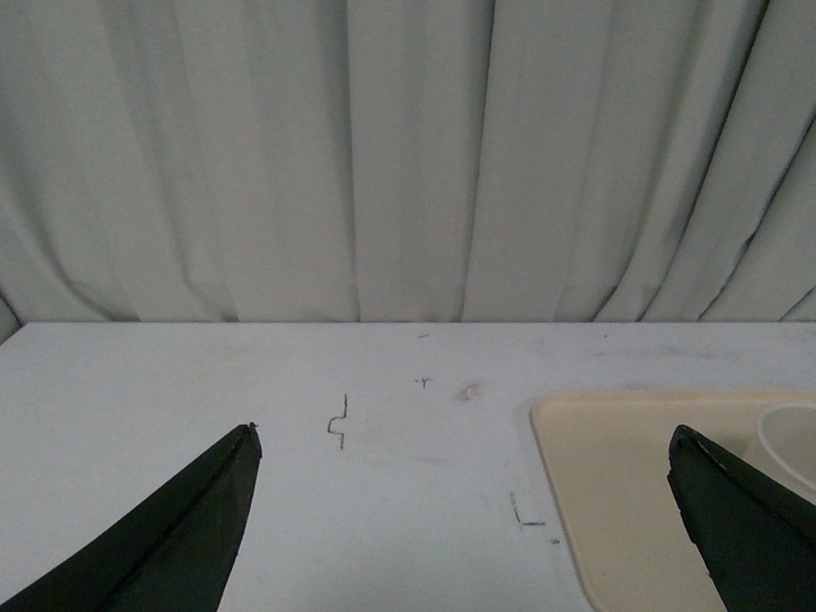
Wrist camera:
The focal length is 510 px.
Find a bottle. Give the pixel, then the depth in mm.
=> bottle not found
Estimate how far from the lens the mug is. Use mm.
=> 369 mm
